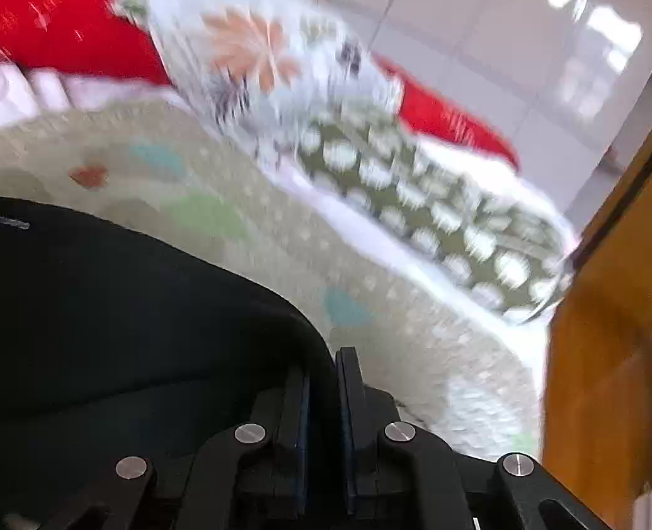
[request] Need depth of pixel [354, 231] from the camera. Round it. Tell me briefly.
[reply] About 45 cm.
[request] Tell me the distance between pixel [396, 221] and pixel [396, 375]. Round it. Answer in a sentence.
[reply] I get 21 cm.
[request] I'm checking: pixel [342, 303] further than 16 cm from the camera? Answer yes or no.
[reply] Yes
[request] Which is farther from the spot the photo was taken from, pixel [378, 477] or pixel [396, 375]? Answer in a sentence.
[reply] I'd go with pixel [396, 375].
